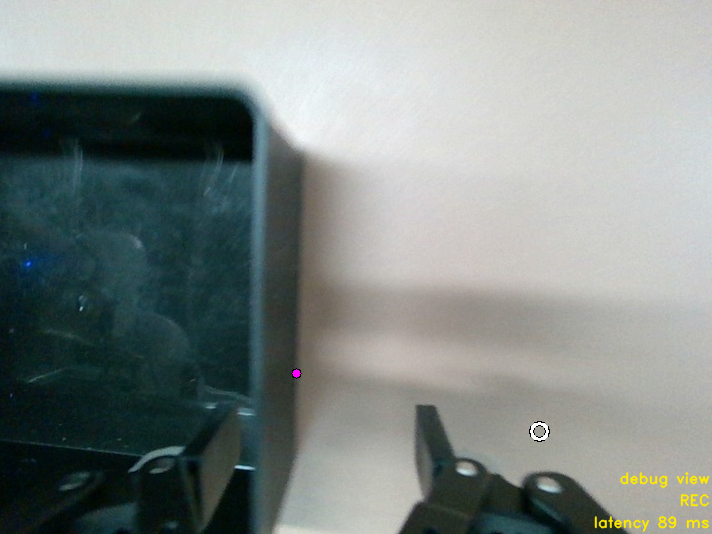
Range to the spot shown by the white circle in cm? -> I'd estimate 27.4 centimeters.
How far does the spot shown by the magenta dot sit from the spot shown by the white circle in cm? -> Just about 16.1 centimeters.
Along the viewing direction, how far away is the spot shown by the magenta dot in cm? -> Estimated at 28.5 centimeters.
